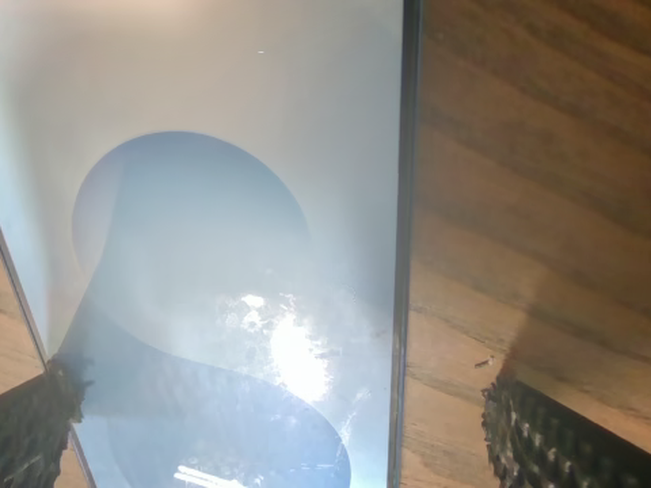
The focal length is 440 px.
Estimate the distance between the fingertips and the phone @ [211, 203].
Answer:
It's 45 millimetres.
